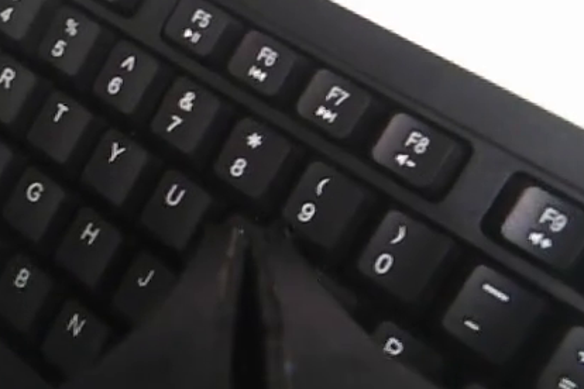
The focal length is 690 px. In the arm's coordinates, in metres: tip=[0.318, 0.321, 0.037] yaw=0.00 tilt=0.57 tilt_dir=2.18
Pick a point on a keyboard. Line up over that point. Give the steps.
Keyboard: at (45, 82)
Where the gripper would land: (288, 292)
Offset right in the picture ≈ -0.066 m
Offset up in the picture ≈ 0.047 m
Picture right, in the arm's axes = (cos(yaw), sin(yaw)) = (cos(0.00), sin(0.00)) = (1.000, 0.000)
Picture up, in the arm's axes = (-sin(yaw), cos(yaw)) = (0.000, 1.000)
Move = offset right · picture right + offset up · picture up = -0.066 · (1.000, 0.000) + 0.047 · (0.000, 1.000) = (-0.066, 0.047) m
New position = tip + move = (0.318, 0.321) + (-0.066, 0.047) = (0.252, 0.368) m
Distance to move = √((-0.066)² + 0.047²) = 0.081 m
Lined up already (within 0.02 m)? 0.081 ≥ 0.02, so no
